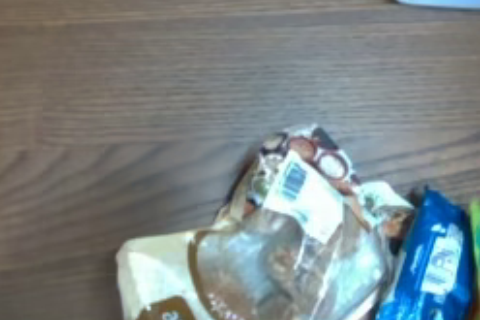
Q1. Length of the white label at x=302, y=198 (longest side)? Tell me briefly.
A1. The overall length of the white label at x=302, y=198 works out to 0.049 m.

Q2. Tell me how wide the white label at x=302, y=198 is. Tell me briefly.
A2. The estimated width of the white label at x=302, y=198 is 0.031 m.

